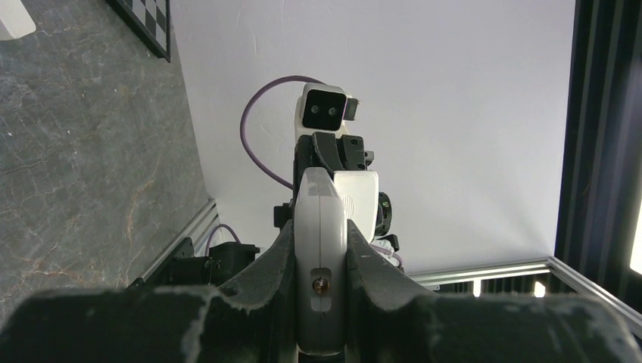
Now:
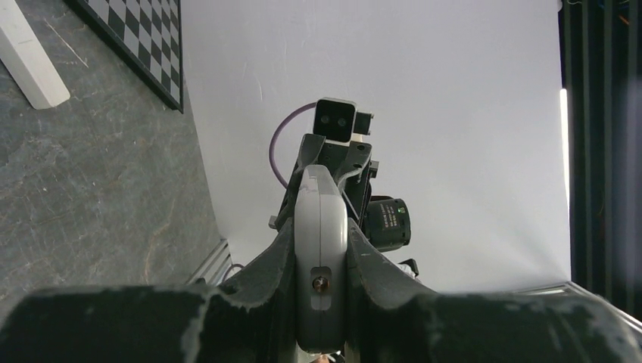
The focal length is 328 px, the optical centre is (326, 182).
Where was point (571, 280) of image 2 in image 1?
[554, 255]
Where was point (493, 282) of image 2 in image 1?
[479, 254]
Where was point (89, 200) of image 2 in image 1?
[64, 149]
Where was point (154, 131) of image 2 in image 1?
[138, 80]
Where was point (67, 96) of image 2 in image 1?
[33, 29]
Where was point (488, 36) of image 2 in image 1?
out of view
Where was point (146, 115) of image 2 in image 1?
[128, 60]
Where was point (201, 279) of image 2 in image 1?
[188, 238]
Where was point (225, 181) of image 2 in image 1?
[215, 139]
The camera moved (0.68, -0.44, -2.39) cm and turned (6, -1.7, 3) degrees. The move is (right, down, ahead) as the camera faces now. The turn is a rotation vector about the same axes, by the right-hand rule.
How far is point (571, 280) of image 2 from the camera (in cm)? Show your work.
In image 1: (554, 255)
Lens distortion: small
Corrected for the turn = (554, 255) rotated by (-6, 1.7, -3) degrees = (580, 281)
Shift in x = 580 − 571 = 9 px, too small to triangulate
Depth by eye ≈ 91.7 cm
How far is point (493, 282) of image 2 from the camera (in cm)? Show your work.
In image 1: (479, 254)
Lens distortion: small
Corrected for the turn = (479, 254) rotated by (-6, 1.7, -3) degrees = (500, 284)
Shift in x = 500 − 493 = 7 px, too small to triangulate
Depth by eye ≈ 90.9 cm
